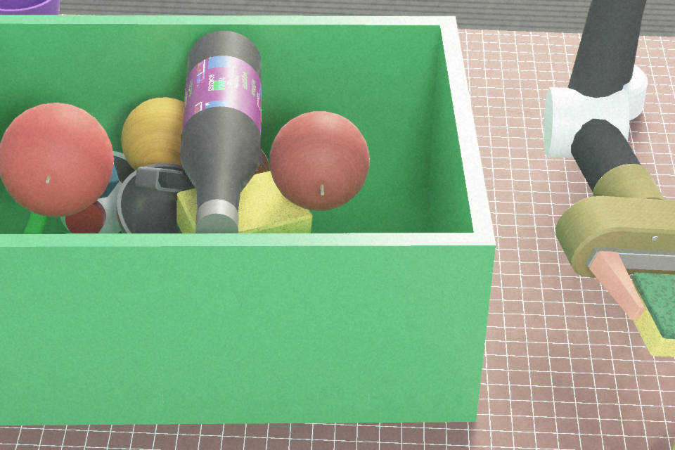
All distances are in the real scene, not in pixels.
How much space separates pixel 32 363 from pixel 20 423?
63 mm

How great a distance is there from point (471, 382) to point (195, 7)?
7.383 ft

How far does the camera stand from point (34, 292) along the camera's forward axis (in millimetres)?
1105

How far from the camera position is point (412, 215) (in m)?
1.389

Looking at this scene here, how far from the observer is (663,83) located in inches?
61.73

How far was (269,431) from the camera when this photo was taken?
1.186 meters

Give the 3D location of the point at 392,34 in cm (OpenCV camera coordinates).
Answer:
(4.5, -15.7, 132.1)

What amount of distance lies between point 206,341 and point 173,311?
3.6cm

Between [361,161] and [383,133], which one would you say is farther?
[383,133]

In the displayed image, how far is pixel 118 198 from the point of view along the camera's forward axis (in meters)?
1.218

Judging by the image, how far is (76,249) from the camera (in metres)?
1.083

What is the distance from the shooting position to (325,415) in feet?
3.903

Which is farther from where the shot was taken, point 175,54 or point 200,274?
point 175,54

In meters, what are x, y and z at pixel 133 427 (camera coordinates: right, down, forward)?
(-0.151, 0.150, 1.185)

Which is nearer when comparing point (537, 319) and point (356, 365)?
point (356, 365)

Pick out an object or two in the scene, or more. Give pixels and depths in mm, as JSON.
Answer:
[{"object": "plug", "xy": [162, 179], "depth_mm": 1206}]

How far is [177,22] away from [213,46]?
57mm

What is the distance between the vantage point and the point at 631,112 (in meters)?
1.505
